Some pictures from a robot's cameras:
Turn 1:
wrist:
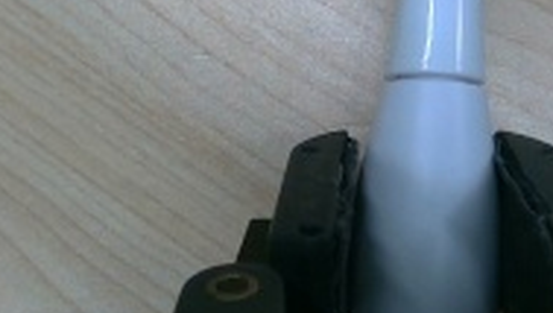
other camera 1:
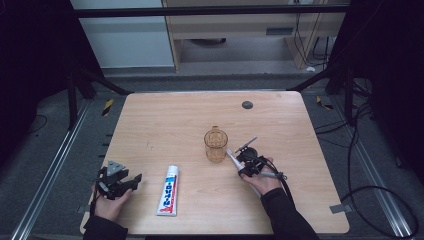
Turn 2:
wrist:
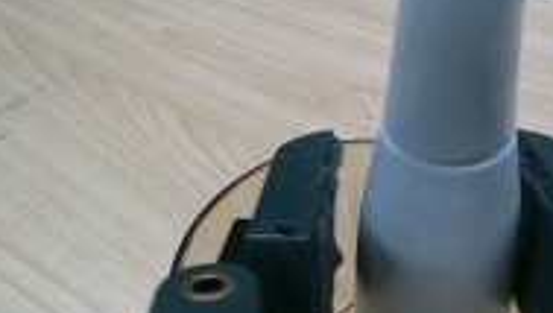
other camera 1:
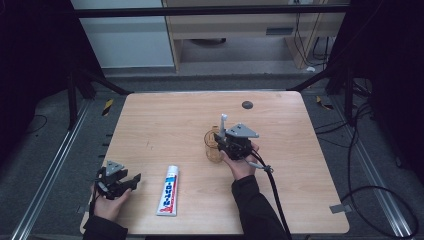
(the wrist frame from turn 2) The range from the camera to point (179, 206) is 11.3 inches.
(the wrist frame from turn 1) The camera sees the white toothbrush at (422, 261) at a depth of 3.1 inches.
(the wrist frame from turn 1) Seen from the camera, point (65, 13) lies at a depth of 4.8 inches.
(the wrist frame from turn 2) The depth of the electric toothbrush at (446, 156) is 3.1 inches.
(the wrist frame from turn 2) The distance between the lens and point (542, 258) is 3.2 inches.
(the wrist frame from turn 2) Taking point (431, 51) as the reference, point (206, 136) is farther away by 9.7 inches.
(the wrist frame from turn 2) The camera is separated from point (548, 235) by 3.1 inches.
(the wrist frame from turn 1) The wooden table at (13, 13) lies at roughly 4.9 inches from the camera.
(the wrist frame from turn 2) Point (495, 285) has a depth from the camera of 3.5 inches.
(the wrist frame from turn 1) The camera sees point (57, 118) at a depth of 4.8 inches.
